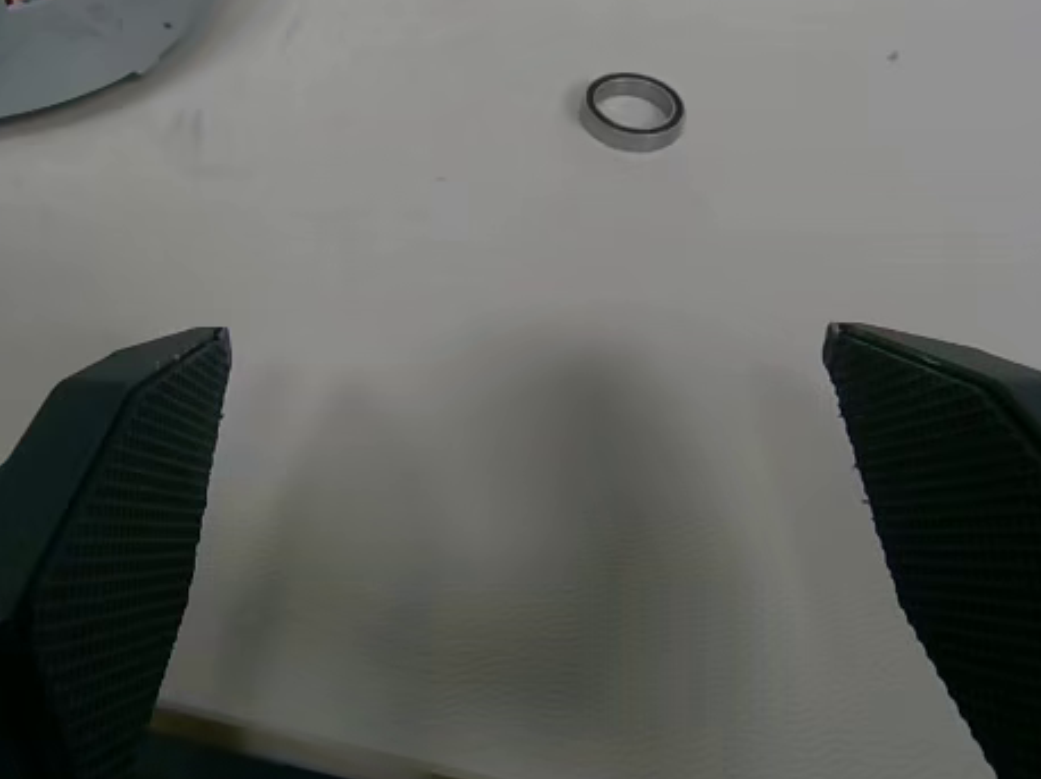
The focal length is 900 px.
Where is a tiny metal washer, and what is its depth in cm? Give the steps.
Location: (621, 85)
Opposite edges: (583, 112), (685, 112)
Size in the image = 685 − 583 = 102 px
Physical size ≈ 2.1 cm
Distance from the camera = focal length × physical size / size in the image = 900 × 2.1 / 102 = 18.5 cm
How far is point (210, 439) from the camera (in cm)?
9.7
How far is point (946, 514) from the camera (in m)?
0.08
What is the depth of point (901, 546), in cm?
8.7
